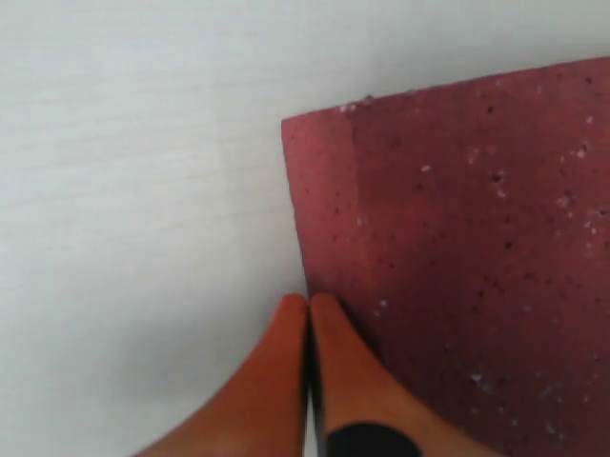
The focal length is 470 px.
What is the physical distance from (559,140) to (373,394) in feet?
0.240

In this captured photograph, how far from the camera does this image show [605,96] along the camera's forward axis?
0.363ft

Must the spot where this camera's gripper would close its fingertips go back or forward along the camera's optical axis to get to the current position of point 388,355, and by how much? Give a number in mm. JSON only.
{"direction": "back", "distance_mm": 19}

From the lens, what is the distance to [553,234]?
10.8 centimetres

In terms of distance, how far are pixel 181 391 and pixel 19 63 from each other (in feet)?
0.311

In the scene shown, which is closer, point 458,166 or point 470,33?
point 458,166

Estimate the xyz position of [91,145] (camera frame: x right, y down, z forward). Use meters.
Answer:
(-0.054, -0.016, 0.120)

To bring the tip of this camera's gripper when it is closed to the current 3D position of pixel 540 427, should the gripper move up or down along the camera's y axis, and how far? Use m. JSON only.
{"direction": "down", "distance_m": 0.020}

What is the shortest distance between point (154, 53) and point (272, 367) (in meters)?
0.085

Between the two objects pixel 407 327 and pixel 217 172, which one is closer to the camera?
pixel 407 327

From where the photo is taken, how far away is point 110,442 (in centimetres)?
12.8

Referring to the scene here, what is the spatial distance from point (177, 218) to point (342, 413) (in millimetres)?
77

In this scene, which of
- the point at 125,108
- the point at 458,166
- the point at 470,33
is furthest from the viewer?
the point at 470,33

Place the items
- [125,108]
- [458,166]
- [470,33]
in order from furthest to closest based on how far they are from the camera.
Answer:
1. [470,33]
2. [125,108]
3. [458,166]

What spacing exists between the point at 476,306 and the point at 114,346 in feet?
0.303

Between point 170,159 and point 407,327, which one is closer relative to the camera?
point 407,327

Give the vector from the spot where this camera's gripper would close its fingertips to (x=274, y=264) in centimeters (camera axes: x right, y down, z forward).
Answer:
(-1.0, -1.5, 1.9)

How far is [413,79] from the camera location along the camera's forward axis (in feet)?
0.483

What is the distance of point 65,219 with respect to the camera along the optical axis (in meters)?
0.119

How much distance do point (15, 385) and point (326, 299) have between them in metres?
0.082

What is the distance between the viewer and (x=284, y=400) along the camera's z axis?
0.237ft

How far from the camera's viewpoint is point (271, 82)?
0.436ft

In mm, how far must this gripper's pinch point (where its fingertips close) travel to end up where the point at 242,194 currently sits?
43

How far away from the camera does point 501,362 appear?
10.6cm

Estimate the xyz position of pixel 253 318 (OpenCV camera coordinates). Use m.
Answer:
(-0.015, 0.033, 0.138)

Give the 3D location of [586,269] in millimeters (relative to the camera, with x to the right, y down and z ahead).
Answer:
(66, 15, 111)

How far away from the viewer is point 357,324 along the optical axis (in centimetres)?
10.9
